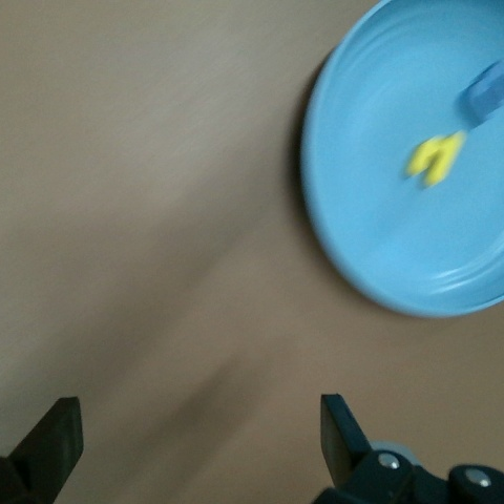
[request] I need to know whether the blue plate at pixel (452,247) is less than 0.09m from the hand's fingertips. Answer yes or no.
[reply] No.
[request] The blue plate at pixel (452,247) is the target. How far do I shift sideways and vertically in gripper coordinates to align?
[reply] Right: 0.160m, up: 0.052m.
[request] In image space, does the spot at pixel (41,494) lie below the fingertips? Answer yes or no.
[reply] Yes.
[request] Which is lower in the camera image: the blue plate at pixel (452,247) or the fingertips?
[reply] The fingertips.
